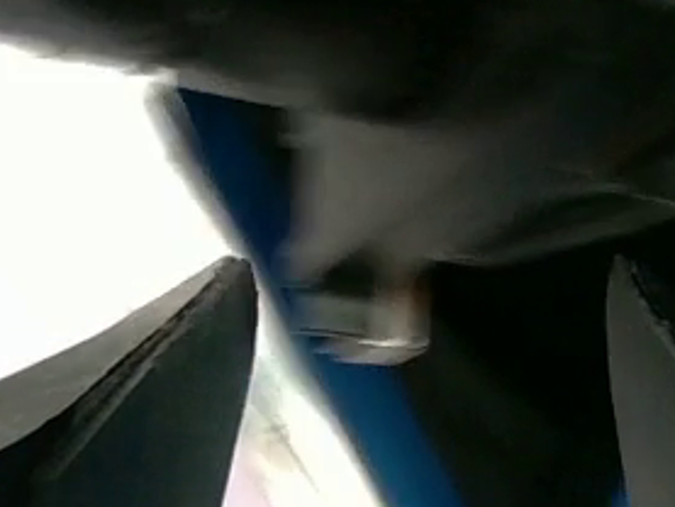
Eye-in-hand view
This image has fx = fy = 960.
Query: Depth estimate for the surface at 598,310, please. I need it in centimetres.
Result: 35.9 cm
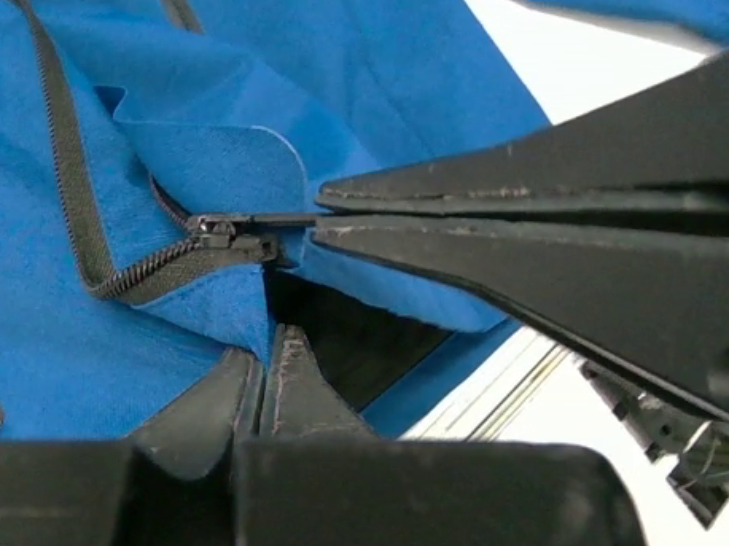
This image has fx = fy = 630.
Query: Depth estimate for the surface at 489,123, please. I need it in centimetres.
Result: 35.7 cm
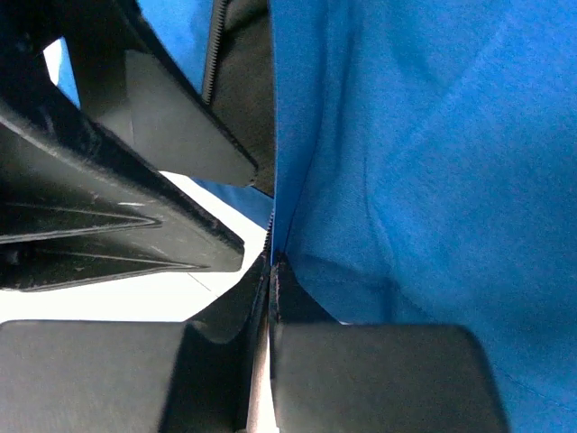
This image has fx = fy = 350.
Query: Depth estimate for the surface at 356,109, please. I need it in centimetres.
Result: 13.9 cm
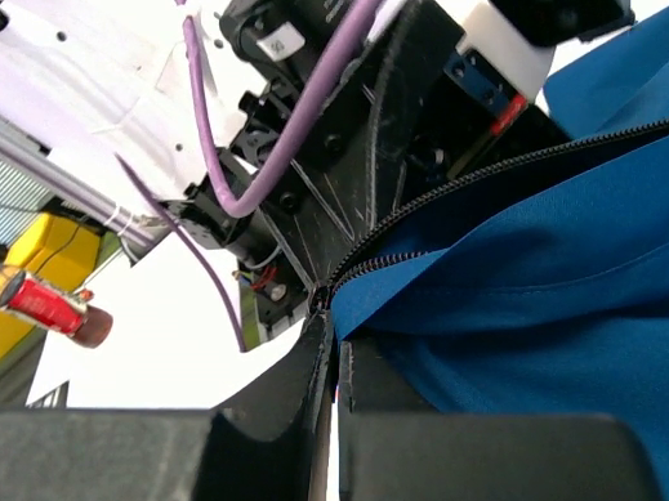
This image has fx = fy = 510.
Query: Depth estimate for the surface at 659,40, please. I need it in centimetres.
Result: 36.9 cm
